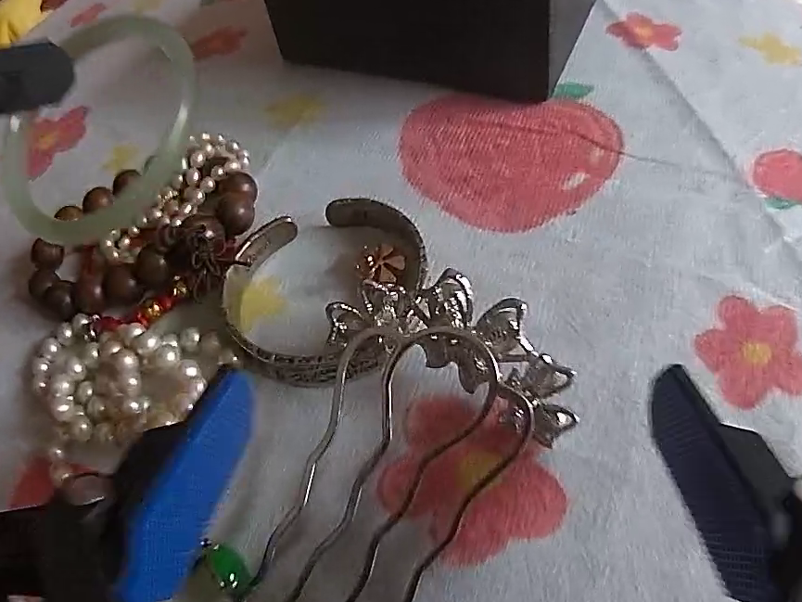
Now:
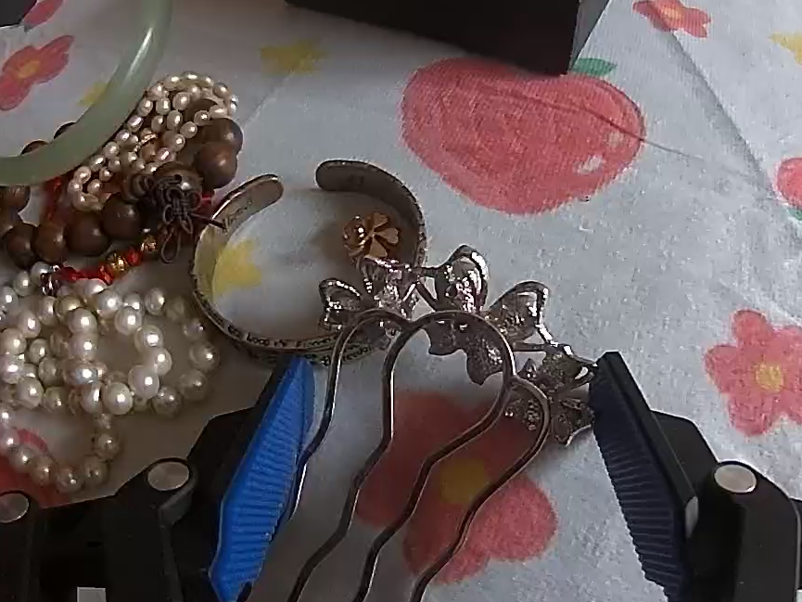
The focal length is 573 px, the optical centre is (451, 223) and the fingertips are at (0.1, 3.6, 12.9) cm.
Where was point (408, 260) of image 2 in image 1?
[408, 282]
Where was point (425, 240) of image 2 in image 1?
[426, 262]
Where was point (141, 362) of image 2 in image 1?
[183, 391]
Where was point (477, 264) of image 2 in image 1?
[462, 285]
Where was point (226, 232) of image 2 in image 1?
[250, 270]
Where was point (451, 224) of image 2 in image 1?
[450, 246]
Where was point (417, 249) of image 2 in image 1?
[419, 271]
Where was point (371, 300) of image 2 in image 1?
[371, 320]
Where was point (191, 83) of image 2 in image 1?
[205, 142]
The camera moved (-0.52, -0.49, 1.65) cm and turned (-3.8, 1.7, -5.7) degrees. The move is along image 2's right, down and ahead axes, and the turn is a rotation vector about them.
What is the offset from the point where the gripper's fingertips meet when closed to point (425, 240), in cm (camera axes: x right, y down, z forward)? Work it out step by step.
In image 1: (426, 262)
Lens distortion: small
Without the rotation = (426, 262) rotated by (3.8, -1.7, 5.7) degrees = (407, 221)
Parallax in y = 221 − 240 = -19 px
Pixels from centre = 221 − 223 = -2 px
Depth = (focal length × move down − pixels from centre × move ahead) / parallax = (573 × (-0.49) − (-2) × 1.65) / (-19) = (-280.77 − (-3.3)) / (-19) = -277.47 / (-19) = 14.6 cm
Right of the camera = (x − centre x) × depth / focal length = (425 − 451) × 14.6 / 573 = -0.7 cm
Down from the camera = (y − centre y) × depth / focal length = (240 − 223) × 14.6 / 573 = 0.4 cm
From the fingertips = (right, down, depth) − fingertips = (-0.7, 0.4, 14.6) − (0.1, 3.6, 12.9) = (-0.8, -3.2, 1.7) cm
Between the fingers? no
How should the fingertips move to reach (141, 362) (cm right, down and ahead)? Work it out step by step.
In image 1: (183, 391)
Lens distortion: significant, but it mostly cancels in the depth
Without the rotation = (183, 391) rotated by (3.8, -1.7, 5.7) degrees = (153, 325)
Parallax in y = 325 − 362 = -37 px
Pixels from centre = 325 − 223 = 102 px
Depth = (focal length × move down − pixels from centre × move ahead) / parallax = (573 × (-0.49) − 102 × 1.65) / (-37) = (-280.77 − 168.3) / (-37) = -449.07 / (-37) = 12.1 cm
Right of the camera ≈ -7.5 cm
Down from the camera ≈ 3.4 cm
From the fingertips = (right, down, depth) − fingertips = (-7.5, 3.4, 12.1) − (0.1, 3.6, 12.9) = (-7.6, -0.2, -0.8) cm
Between the fingers? no
